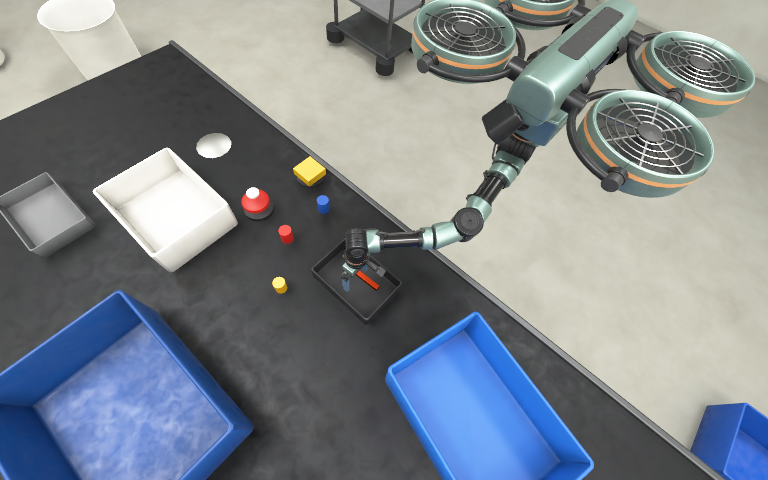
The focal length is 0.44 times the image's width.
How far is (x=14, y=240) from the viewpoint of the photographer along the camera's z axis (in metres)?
1.20

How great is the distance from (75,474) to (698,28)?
545.4cm

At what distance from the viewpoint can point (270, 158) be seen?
145.5cm

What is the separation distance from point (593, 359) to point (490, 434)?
134.9 centimetres

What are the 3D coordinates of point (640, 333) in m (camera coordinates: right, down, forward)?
(1.539, 0.561, 2.115)

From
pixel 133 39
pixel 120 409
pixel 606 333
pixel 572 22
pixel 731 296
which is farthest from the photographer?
pixel 133 39

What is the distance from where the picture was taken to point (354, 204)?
137.9 centimetres

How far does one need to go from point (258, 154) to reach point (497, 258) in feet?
5.16

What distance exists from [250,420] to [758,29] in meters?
5.09

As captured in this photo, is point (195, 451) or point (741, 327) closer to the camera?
point (195, 451)

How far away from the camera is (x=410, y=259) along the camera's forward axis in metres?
1.28

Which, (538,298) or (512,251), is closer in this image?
(538,298)

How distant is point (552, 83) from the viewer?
28.88 inches

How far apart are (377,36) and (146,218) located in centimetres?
260.6

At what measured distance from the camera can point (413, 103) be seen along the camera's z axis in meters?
2.91

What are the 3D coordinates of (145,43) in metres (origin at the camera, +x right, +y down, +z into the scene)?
(-2.037, -1.679, 3.011)

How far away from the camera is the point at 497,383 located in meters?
1.09

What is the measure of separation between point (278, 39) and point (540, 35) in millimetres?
2551

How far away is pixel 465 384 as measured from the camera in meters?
1.08

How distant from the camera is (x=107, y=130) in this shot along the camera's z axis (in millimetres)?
1459

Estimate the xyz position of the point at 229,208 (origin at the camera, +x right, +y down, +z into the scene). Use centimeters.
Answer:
(-52.9, -10.8, 120.8)

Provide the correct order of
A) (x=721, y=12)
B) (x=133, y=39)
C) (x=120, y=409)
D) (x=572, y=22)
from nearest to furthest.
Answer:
1. (x=572, y=22)
2. (x=120, y=409)
3. (x=133, y=39)
4. (x=721, y=12)

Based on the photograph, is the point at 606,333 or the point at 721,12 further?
the point at 721,12
